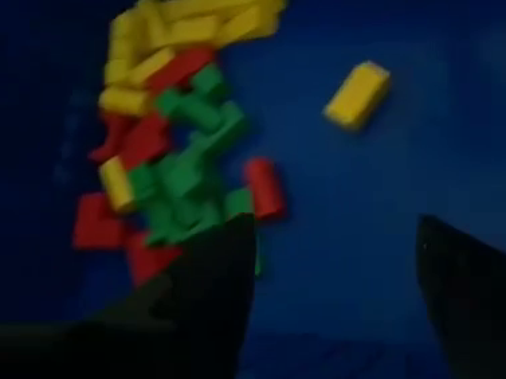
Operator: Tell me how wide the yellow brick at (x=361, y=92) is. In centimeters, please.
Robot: 3.8 centimeters
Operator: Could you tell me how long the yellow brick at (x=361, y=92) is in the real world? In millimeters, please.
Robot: 69 millimeters
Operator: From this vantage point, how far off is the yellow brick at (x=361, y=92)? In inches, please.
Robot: 16.9 inches
